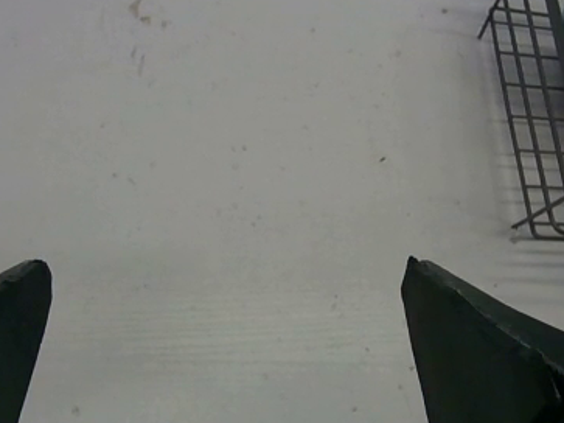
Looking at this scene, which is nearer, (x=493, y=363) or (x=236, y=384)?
(x=493, y=363)

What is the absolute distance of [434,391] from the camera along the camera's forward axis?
0.128 m

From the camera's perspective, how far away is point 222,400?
1.226 feet

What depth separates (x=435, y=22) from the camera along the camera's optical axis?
525mm

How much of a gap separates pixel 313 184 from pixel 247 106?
0.076 metres

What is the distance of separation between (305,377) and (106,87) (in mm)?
245

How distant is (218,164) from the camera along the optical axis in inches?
16.92

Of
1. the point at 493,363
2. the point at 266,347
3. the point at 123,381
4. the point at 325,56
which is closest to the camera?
the point at 493,363

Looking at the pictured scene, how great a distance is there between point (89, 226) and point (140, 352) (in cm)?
8.9

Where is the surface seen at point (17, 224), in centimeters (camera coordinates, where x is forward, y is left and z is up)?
(38.2, 17.0, -0.9)

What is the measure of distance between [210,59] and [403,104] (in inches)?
6.14

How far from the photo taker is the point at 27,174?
0.395 m

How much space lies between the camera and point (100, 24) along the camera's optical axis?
17.66 inches

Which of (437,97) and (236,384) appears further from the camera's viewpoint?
(437,97)

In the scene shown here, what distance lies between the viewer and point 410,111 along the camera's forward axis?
1.590 feet

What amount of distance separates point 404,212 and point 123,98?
0.221 meters

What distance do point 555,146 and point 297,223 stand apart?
20.2 cm

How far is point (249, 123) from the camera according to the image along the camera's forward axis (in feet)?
1.467

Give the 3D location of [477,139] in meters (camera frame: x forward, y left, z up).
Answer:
(0.490, -0.156, 0.058)

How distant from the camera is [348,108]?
47.2 cm

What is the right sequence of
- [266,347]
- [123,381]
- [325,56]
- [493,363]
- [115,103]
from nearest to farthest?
[493,363]
[123,381]
[266,347]
[115,103]
[325,56]

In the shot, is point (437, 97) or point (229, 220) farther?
point (437, 97)

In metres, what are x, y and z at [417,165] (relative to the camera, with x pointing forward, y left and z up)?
(0.468, -0.103, 0.035)
